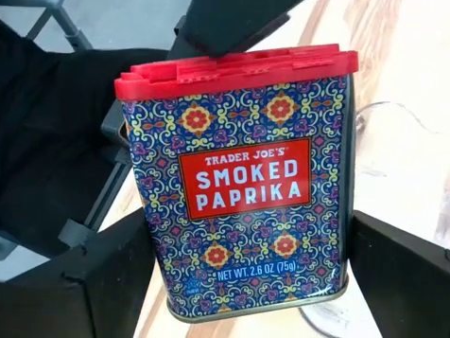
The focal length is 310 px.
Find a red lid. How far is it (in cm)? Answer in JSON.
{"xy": [170, 79], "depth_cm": 7.9}
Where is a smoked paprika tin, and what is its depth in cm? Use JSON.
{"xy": [239, 119], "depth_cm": 7.9}
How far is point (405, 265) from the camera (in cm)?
7.4
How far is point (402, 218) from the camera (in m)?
0.297
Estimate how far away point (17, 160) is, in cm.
61.9
